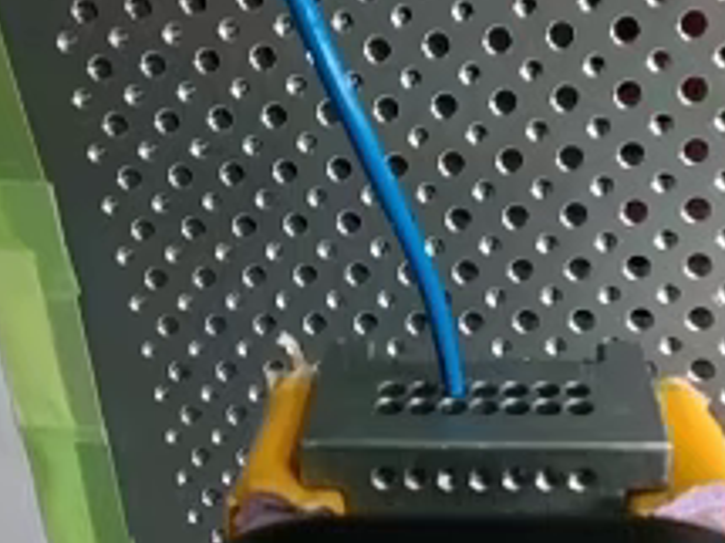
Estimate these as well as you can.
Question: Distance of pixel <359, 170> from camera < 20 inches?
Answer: yes

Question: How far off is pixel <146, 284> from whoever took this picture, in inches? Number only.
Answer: 15.6

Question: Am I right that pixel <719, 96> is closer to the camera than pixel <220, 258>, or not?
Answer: yes

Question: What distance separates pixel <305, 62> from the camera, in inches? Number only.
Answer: 13.3

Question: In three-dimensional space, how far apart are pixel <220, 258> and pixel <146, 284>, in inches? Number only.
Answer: 1.3

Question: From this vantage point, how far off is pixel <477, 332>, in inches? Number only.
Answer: 14.4

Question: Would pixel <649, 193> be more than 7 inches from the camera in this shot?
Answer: yes

